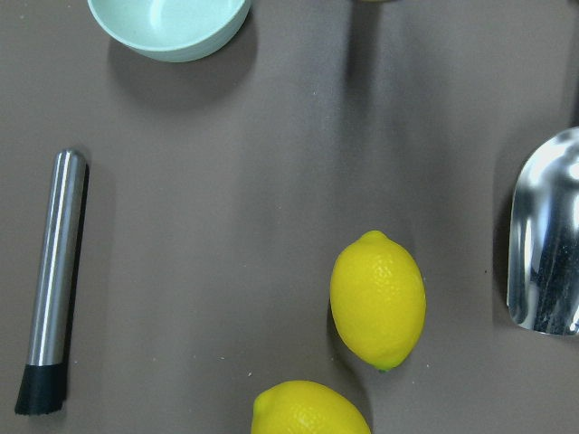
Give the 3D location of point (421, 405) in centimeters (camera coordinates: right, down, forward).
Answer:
(9.7, 14.1, 31.0)

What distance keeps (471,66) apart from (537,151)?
0.316 feet

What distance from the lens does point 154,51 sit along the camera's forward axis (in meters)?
0.317

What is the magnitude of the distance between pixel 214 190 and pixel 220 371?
0.145 metres

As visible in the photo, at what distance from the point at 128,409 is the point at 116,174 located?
192mm

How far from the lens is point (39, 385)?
31.3 centimetres

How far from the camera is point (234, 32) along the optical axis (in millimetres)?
339

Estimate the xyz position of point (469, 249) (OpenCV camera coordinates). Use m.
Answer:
(0.138, 0.026, 0.324)

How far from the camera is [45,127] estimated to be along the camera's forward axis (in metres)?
0.372

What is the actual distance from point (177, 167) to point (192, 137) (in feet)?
0.094

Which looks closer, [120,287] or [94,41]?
[120,287]

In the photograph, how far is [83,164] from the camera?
0.354m

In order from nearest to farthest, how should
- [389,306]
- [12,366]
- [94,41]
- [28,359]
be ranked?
1. [389,306]
2. [28,359]
3. [12,366]
4. [94,41]

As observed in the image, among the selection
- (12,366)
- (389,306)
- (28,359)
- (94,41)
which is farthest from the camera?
(94,41)

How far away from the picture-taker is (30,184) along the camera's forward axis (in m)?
0.365

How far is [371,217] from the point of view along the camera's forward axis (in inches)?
13.16

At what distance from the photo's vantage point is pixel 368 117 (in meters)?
0.347

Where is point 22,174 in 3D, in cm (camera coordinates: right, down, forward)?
(-23.6, -3.7, 36.7)

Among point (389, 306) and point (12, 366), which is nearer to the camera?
point (389, 306)

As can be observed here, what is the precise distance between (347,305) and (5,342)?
0.286m

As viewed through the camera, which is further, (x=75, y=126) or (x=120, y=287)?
(x=75, y=126)

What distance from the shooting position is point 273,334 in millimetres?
328

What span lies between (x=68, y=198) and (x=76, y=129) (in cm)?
6.9
